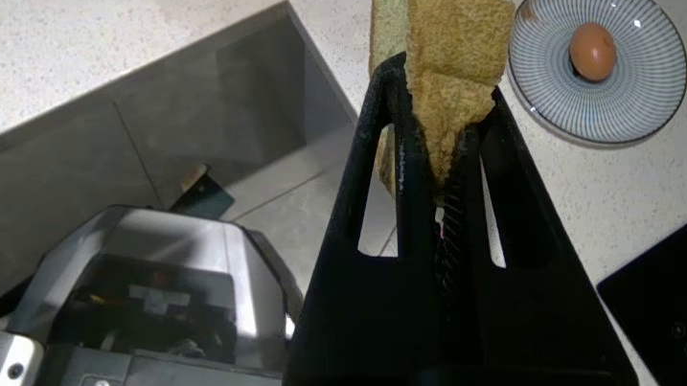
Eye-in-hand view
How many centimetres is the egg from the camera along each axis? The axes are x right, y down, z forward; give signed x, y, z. (21.3, -5.7, 60.3)
